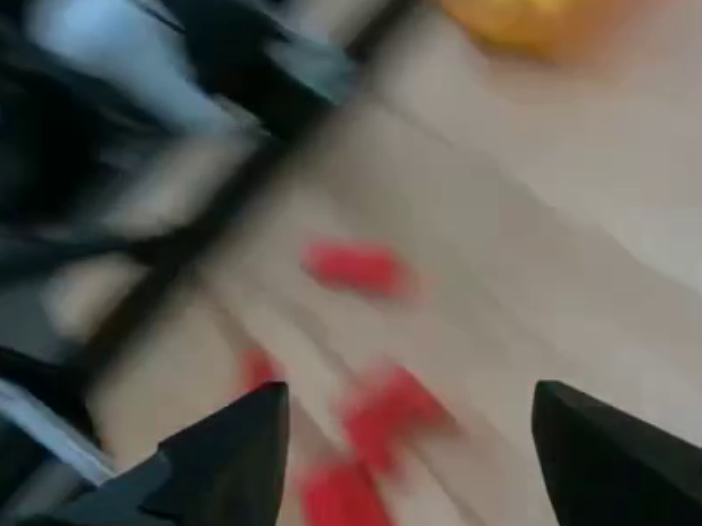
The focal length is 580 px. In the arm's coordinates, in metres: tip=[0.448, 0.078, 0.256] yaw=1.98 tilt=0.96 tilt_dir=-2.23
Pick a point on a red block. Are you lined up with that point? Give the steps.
Red block: pixel (362, 266)
Spot straight below the gripper: (653, 512)
Error right in the image ≈ -0.172 m
Error up in the image ≈ 0.190 m
Image right, in the arm's axes = (cos(yaw), sin(yaw)) = (cos(1.98), sin(1.98)) = (-0.398, 0.917)
Image up, in the arm's axes = (-sin(yaw), cos(yaw)) = (-0.917, -0.398)
Move = error right × image right + error up × image up = -0.172 × (-0.398, 0.917) + 0.190 × (-0.917, -0.398) = (-0.106, -0.233) m
New position = tip + move = (0.448, 0.078) + (-0.106, -0.233) = (0.342, -0.155) m
Length of the move = √((-0.106)² + (-0.233)²) = 0.256 m
Lined up (within 0.02 m)? 0.256 ≥ 0.02, so no
